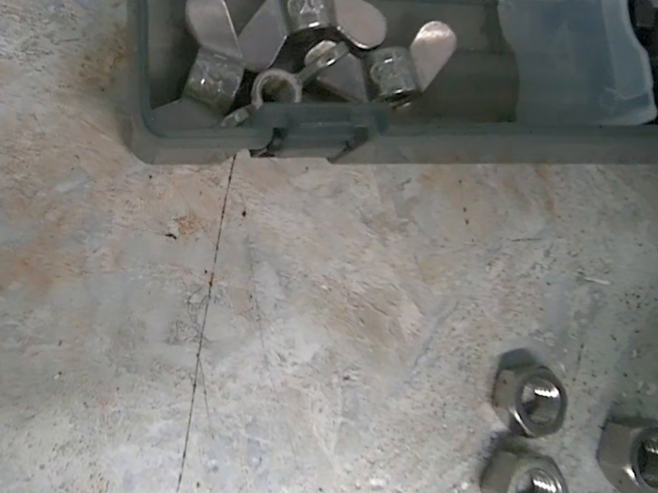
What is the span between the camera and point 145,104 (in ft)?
0.524

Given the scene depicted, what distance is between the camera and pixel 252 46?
21.2 centimetres

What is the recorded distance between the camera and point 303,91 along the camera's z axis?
22.2cm

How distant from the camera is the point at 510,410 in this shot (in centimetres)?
24.4

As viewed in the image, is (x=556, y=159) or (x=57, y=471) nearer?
(x=57, y=471)

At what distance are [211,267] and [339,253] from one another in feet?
0.153

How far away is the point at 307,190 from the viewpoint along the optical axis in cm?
22.9

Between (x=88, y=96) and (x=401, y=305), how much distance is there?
130mm

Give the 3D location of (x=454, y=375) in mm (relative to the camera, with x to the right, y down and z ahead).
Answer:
(41, 42, 246)

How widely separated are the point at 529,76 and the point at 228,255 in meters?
0.128

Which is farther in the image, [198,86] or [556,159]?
[556,159]

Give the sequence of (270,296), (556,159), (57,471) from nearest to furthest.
(57,471) < (270,296) < (556,159)

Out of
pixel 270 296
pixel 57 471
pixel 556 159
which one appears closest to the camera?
pixel 57 471

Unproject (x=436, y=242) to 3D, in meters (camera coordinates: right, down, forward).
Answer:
(0.036, -0.002, 0.248)

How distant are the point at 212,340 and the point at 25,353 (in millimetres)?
60

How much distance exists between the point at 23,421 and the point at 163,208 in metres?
0.076

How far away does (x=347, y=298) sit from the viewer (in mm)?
232

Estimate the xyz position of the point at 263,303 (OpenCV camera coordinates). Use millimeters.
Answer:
(-24, 18, 219)

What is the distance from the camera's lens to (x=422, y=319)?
0.243 metres

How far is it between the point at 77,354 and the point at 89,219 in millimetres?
41

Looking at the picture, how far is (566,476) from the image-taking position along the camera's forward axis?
261mm

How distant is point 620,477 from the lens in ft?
0.855
